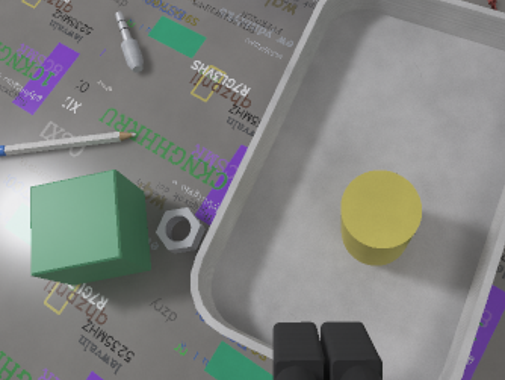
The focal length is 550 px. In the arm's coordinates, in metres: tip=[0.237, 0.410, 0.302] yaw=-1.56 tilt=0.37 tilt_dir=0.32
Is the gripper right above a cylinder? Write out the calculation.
Cylinder: pixel (378, 217)
Spot straight below the gripper: (334, 359)
Gap right in the image ≈ 0.027 m
Gap up in the image ≈ 0.070 m
Image right, in the arm's axes = (cos(yaw), sin(yaw)) = (cos(-1.56), sin(-1.56)) = (0.011, -1.000)
Image up, in the arm's axes = (-sin(yaw), cos(yaw)) = (1.000, 0.011)
Move = gap right × image right + gap up × image up = 0.027 × (0.011, -1.000) + 0.070 × (1.000, 0.011) = (0.070, -0.026) m
Goal = tip + move = (0.237, 0.410) + (0.070, -0.026) = (0.307, 0.384) m
Distance to move = √(0.070² + (-0.026)²) = 0.075 m
Lined up (within 0.02 m)? 0.075 ≥ 0.02, so no
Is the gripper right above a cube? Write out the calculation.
Cube: pixel (88, 229)
Spot straight below the gripper: (334, 359)
Gap right in the image ≈ -0.137 m
Gap up in the image ≈ 0.072 m
Image right, in the arm's axes = (cos(yaw), sin(yaw)) = (cos(-1.56), sin(-1.56)) = (0.011, -1.000)
Image up, in the arm's axes = (-sin(yaw), cos(yaw)) = (1.000, 0.011)
Move = gap right × image right + gap up × image up = -0.137 × (0.011, -1.000) + 0.072 × (1.000, 0.011) = (0.070, 0.138) m
Goal = tip + move = (0.237, 0.410) + (0.070, 0.138) = (0.307, 0.548) m
Distance to move = √(0.070² + 0.138²) = 0.155 m
Lined up (within 0.02 m)? 0.155 ≥ 0.02, so no
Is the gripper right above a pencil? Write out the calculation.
Pencil: pixel (61, 143)
Spot straight below the gripper: (334, 359)
Gap right in the image ≈ -0.186 m
Gap up in the image ≈ 0.146 m
Image right, in the arm's axes = (cos(yaw), sin(yaw)) = (cos(-1.56), sin(-1.56)) = (0.011, -1.000)
Image up, in the arm's axes = (-sin(yaw), cos(yaw)) = (1.000, 0.011)
Move = gap right × image right + gap up × image up = -0.186 × (0.011, -1.000) + 0.146 × (1.000, 0.011) = (0.144, 0.188) m
Goal = tip + move = (0.237, 0.410) + (0.144, 0.188) = (0.381, 0.598) m
Distance to move = √(0.144² + 0.188²) = 0.237 m
Lined up (within 0.02 m)? 0.237 ≥ 0.02, so no
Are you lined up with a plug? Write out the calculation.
Plug: pixel (129, 46)
Spot straight below the gripper: (334, 359)
Gap right in the image ≈ -0.140 m
Gap up in the image ≈ 0.218 m
Image right, in the arm's axes = (cos(yaw), sin(yaw)) = (cos(-1.56), sin(-1.56)) = (0.011, -1.000)
Image up, in the arm's axes = (-sin(yaw), cos(yaw)) = (1.000, 0.011)
Move = gap right × image right + gap up × image up = -0.140 × (0.011, -1.000) + 0.218 × (1.000, 0.011) = (0.216, 0.142) m
Goal = tip + move = (0.237, 0.410) + (0.216, 0.142) = (0.453, 0.552) m
Distance to move = √(0.216² + 0.142²) = 0.258 m
Lined up (within 0.02 m)? 0.258 ≥ 0.02, so no
